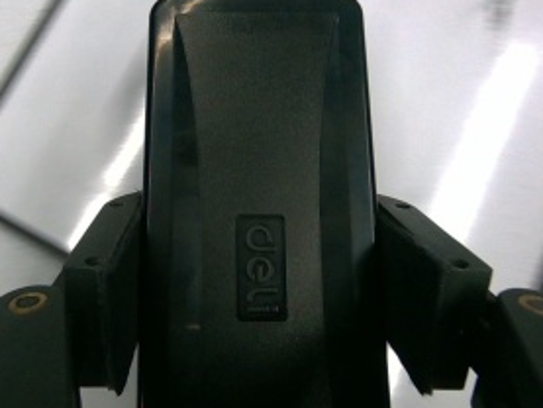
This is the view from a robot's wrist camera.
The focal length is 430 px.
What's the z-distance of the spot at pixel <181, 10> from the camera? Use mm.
86
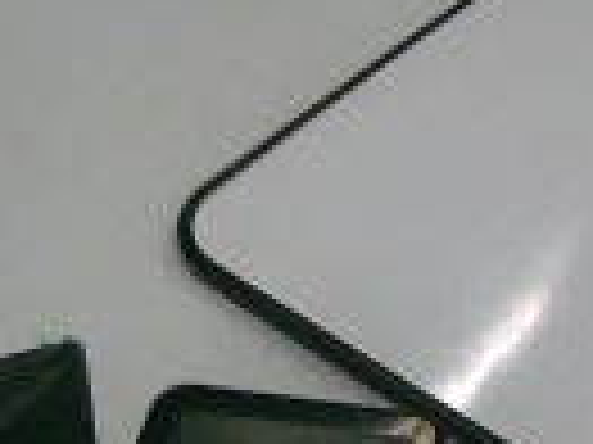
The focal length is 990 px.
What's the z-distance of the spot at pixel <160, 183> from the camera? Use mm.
248
